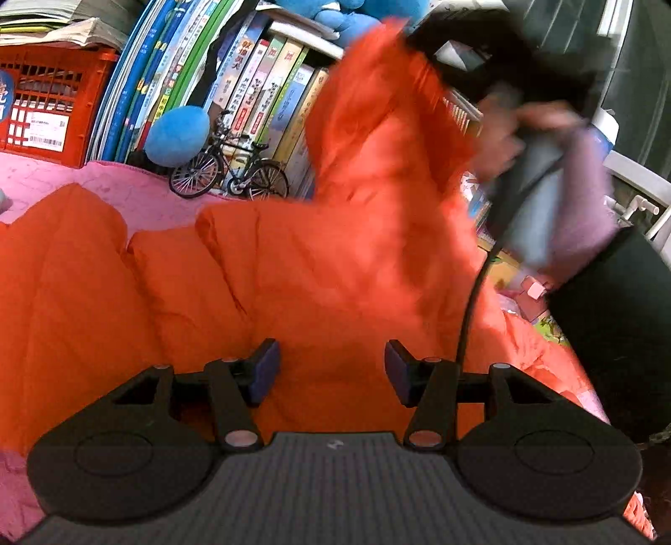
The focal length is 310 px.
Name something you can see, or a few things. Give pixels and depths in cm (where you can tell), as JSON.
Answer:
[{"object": "pink bedcover", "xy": [139, 197], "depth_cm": 27.1}, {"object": "small model bicycle", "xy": [229, 168], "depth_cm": 36.4}, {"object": "puffy orange quilted jacket", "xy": [319, 268]}]

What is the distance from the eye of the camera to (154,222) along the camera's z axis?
0.832 ft

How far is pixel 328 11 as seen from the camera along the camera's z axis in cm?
31.2

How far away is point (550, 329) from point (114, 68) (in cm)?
85.9

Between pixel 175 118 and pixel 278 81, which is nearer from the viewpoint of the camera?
pixel 175 118

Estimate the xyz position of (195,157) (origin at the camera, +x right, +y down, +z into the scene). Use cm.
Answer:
(-16.2, -13.3, 32.2)

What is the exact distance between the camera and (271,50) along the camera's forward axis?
1.046 feet

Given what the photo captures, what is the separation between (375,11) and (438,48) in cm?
27.0

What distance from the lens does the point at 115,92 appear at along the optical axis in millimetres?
242

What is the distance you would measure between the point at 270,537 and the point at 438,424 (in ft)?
0.15

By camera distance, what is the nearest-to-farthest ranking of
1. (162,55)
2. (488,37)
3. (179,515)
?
(179,515)
(488,37)
(162,55)

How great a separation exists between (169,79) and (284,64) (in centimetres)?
14.8

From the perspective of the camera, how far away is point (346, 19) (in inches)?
12.86

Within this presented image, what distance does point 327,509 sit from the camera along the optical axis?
0.134 feet

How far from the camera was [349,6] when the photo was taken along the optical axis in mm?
316

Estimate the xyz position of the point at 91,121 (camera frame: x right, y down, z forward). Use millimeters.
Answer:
(-272, -169, 239)

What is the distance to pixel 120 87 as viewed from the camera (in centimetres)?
24.1
